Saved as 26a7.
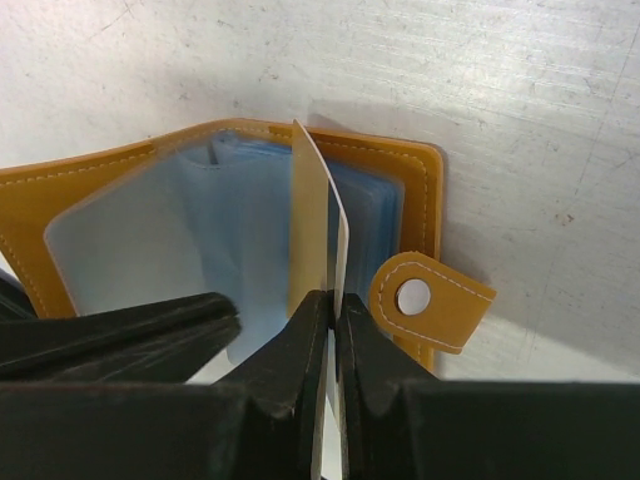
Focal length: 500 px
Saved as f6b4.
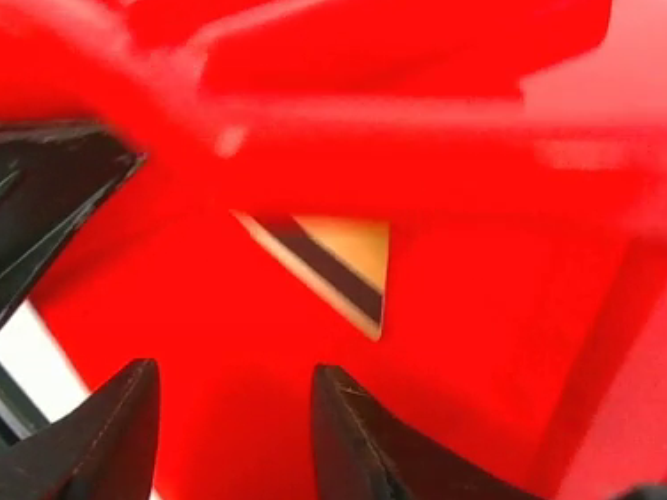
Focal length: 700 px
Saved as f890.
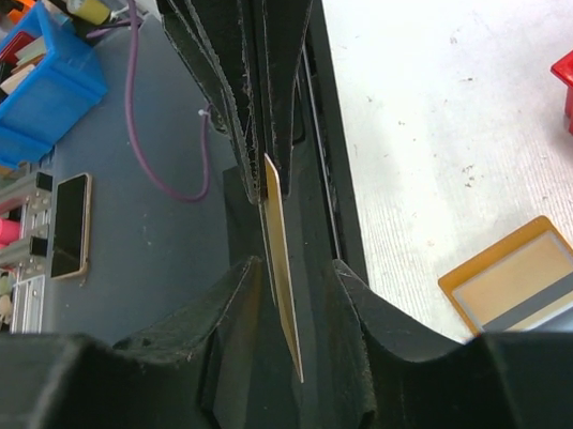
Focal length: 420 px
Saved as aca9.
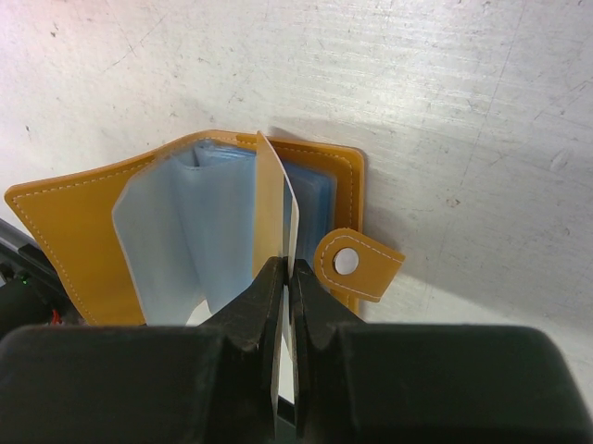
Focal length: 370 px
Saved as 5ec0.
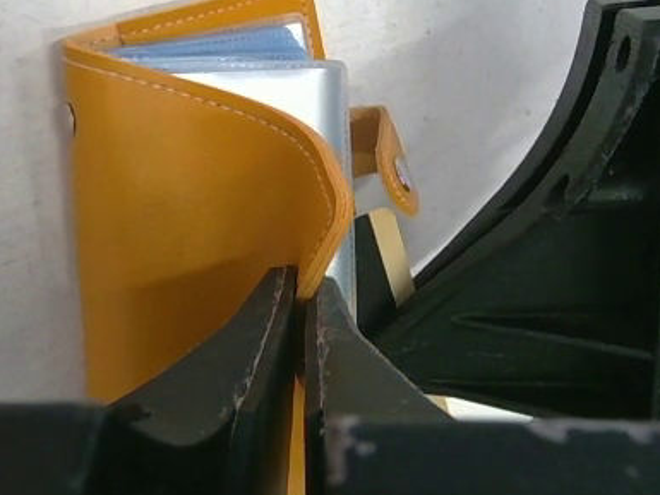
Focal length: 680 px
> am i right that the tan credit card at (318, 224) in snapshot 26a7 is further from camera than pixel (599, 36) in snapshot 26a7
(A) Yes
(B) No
(A)
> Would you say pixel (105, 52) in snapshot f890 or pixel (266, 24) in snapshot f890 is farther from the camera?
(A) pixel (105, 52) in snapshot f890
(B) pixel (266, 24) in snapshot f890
(A)
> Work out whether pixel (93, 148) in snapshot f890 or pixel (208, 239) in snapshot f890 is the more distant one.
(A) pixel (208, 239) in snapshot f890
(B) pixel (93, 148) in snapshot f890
(B)
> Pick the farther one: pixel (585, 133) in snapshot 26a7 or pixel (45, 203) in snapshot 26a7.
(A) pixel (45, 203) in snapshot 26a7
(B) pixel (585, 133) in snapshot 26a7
(A)
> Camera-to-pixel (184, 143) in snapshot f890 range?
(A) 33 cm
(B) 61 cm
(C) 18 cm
(B)
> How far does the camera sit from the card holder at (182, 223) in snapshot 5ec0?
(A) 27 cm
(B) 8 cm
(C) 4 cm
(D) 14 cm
(D)
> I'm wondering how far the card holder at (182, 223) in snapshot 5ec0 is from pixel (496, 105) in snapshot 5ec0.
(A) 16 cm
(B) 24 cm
(A)
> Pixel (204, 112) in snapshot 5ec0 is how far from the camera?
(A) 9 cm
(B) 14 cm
(B)
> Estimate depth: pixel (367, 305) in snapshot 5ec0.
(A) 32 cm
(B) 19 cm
(B)
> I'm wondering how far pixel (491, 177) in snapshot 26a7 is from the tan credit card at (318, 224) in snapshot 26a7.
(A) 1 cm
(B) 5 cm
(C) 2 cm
(B)
